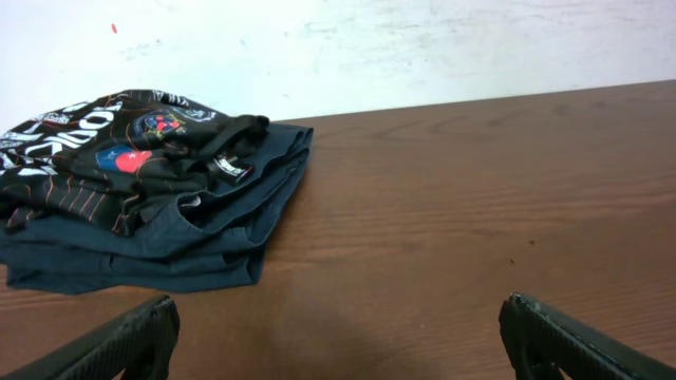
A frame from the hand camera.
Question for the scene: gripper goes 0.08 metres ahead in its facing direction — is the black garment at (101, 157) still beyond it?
Yes
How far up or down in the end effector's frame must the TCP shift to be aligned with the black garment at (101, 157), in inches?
The gripper should go 1.0 inches down.
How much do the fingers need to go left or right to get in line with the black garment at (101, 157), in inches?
Best guess: 7.5 inches left.
